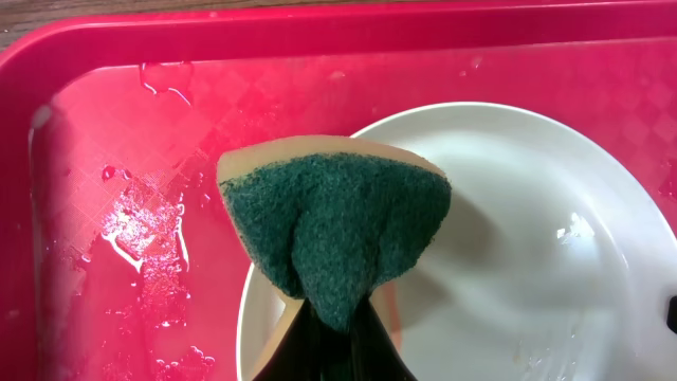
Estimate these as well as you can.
(1) If the round white shallow plate at x=536, y=289 swapped spots with whatever lies at the centre of the frame, would the round white shallow plate at x=536, y=289 head right or left?
A. right
B. left
Solution: B.
(2) If I push the red tray at x=121, y=122 from its left side, will it move away from the centre or toward the centre of the photo?
A. toward the centre
B. away from the centre
Solution: A.
(3) Suppose a toy car drives from the round white shallow plate at x=536, y=289 straight to the photo's left side. Does it have to cross the middle of the photo?
A. yes
B. no
Solution: A.
(4) Reading the photo left to right like a line of English text, do you come to the red tray at x=121, y=122 after or before the photo's centre?
A. before
B. after
Solution: A.
